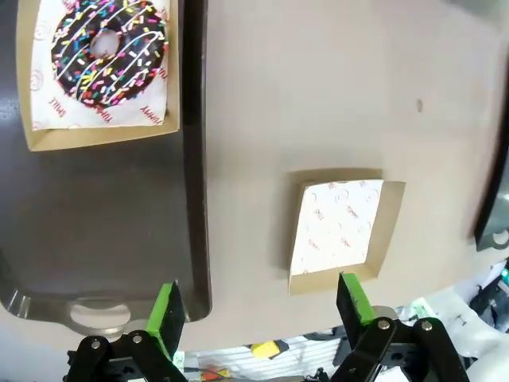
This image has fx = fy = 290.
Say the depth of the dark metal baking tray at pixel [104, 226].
26.6 centimeters
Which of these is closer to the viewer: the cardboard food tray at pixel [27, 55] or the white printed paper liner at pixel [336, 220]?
the cardboard food tray
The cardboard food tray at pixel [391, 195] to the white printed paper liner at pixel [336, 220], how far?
8.0 centimeters
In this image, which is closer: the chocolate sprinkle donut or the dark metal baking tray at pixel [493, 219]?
the chocolate sprinkle donut
